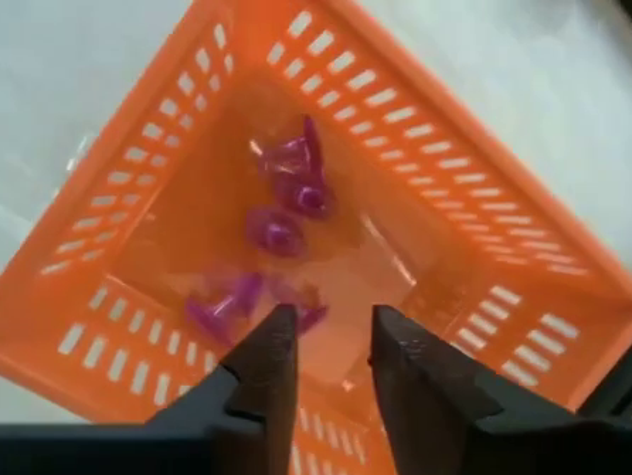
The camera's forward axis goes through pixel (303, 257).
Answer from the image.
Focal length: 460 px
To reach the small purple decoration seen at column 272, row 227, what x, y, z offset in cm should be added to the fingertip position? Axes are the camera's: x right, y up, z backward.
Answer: (-2.0, 2.7, -5.3)
